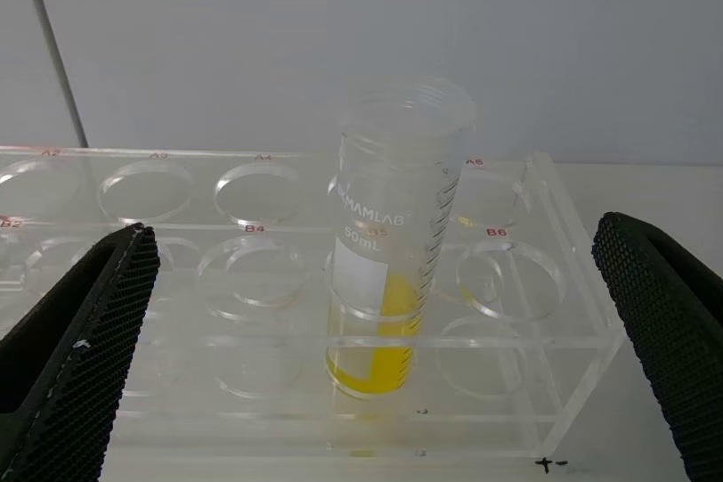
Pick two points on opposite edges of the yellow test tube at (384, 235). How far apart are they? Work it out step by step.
True span ≈ 2.6 cm
Edge pixels: (340, 225), (442, 248)
Apparent span = √((442 - 340)² + (248 - 225)²) = 105 px
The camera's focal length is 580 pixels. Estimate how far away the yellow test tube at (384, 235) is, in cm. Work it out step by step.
Depth = focal length · true span / apparent span = 580 · 2.6 / 105 = 14.4 cm
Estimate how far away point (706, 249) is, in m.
0.282
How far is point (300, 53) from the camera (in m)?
0.282
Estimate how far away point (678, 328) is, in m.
0.094
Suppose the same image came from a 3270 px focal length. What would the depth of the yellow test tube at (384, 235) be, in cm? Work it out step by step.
Depth = focal length · true span / apparent span = 3270 · 2.6 / 105 = 81.0 cm
